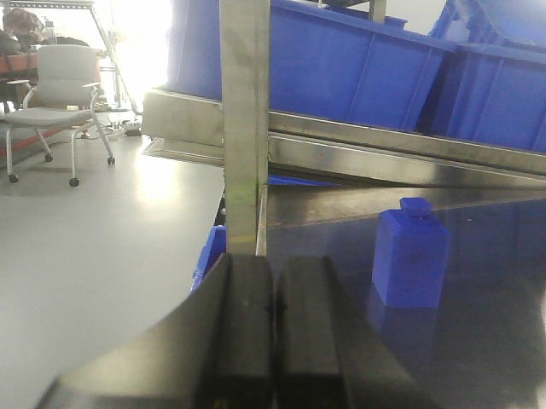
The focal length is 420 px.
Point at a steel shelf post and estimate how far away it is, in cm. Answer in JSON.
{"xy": [245, 128], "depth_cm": 59.2}
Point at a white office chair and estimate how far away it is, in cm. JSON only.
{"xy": [59, 94], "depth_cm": 286.0}
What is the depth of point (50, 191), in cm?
264.3
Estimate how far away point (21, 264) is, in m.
1.814
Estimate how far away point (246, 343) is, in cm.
8.0
